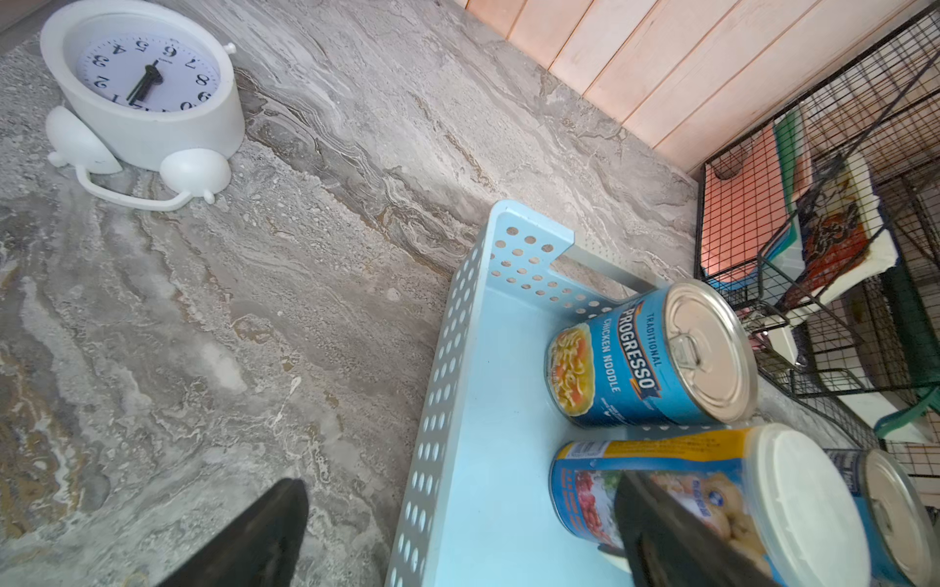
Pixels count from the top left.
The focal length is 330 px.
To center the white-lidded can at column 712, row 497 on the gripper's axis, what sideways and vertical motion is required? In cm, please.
11.4 right; 5.6 down
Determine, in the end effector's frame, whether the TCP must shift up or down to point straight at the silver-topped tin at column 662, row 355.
down
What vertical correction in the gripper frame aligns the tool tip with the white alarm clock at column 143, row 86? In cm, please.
10.5 up
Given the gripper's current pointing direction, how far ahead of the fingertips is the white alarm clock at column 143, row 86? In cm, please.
16.2
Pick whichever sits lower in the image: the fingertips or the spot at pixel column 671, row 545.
the spot at pixel column 671, row 545
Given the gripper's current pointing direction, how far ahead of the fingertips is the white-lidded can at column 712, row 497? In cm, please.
3.3
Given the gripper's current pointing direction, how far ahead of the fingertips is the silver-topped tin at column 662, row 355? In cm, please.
9.1
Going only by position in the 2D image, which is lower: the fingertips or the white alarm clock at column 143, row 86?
the fingertips
